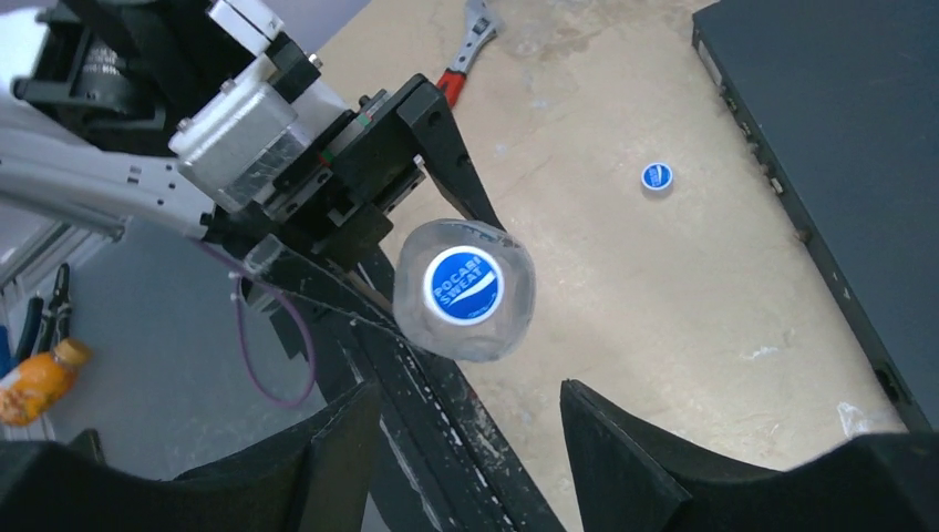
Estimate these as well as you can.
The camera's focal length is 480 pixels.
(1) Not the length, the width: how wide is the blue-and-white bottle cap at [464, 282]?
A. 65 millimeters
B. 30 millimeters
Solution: B. 30 millimeters
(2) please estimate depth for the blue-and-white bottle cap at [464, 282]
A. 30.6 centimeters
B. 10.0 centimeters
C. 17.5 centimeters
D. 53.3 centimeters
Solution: C. 17.5 centimeters
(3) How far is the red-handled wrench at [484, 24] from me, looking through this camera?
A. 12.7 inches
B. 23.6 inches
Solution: B. 23.6 inches
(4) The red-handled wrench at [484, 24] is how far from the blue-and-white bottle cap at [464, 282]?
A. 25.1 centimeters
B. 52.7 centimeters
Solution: B. 52.7 centimeters
